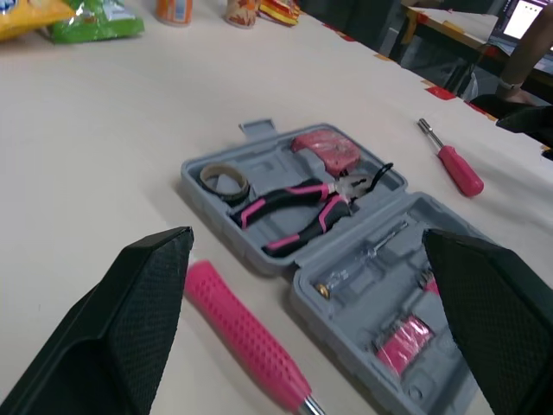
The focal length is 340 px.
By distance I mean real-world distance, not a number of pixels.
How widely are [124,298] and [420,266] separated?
0.824 ft

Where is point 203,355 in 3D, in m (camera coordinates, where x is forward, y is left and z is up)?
(0.184, 0.041, -0.082)

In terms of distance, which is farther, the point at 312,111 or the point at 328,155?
the point at 312,111

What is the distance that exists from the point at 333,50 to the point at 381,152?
1.102 ft

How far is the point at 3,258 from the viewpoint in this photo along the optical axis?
0.191 meters

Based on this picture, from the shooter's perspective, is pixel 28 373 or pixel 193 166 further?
pixel 193 166

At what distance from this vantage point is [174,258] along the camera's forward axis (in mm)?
87

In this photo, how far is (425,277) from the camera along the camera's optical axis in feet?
0.848

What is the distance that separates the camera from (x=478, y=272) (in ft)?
0.248

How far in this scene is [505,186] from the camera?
17.20 inches

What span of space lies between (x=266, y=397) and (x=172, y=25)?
1.760 ft

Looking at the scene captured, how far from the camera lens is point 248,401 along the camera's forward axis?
0.173 m

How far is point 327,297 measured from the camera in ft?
0.711

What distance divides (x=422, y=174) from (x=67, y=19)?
1.442 feet

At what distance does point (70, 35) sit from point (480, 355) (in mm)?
485

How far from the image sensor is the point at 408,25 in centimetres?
126.8

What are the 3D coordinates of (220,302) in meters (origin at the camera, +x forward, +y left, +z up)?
(0.201, 0.035, -0.057)

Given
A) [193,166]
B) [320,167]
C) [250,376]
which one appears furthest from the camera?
[320,167]

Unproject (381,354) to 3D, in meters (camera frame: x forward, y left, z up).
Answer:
(0.199, -0.060, -0.087)

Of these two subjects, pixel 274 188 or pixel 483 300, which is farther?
pixel 274 188

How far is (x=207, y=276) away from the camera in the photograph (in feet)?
0.685

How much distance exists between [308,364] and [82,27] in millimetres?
439

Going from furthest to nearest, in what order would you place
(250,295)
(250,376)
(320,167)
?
(320,167) > (250,295) > (250,376)
